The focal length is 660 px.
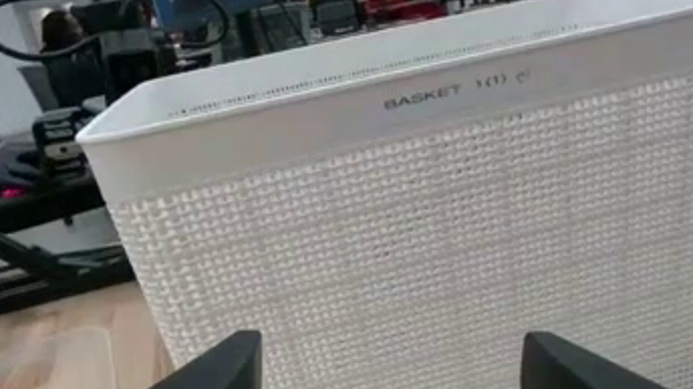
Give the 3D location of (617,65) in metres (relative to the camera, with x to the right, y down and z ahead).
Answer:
(0.097, -0.046, 0.243)

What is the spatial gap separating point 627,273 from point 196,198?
0.574 feet

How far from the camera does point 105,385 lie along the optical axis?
50.6 cm

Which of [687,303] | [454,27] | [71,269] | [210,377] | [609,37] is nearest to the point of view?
[210,377]

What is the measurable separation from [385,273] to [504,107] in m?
0.07

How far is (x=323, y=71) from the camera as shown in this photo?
51.4 centimetres

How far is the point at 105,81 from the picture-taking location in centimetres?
60.6

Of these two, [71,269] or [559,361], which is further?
[71,269]

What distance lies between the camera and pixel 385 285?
24.3cm

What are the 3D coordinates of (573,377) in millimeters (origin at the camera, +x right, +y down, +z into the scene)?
(30, 25, 87)

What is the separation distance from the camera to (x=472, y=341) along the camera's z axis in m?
0.26

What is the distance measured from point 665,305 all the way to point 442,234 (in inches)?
4.47

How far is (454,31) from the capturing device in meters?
0.53

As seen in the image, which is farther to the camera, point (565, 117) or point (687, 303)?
point (687, 303)

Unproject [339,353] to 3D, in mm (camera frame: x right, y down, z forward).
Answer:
(-3, 61, 247)

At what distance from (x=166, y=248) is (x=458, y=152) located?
10.5 centimetres

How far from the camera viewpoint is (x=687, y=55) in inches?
9.69

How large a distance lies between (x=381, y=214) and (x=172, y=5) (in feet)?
4.38

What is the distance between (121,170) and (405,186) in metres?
0.10

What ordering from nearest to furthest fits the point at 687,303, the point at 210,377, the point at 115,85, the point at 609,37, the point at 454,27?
the point at 210,377 < the point at 609,37 < the point at 687,303 < the point at 454,27 < the point at 115,85

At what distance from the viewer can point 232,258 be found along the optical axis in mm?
226

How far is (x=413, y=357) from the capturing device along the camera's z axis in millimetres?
256

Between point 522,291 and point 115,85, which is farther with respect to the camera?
point 115,85
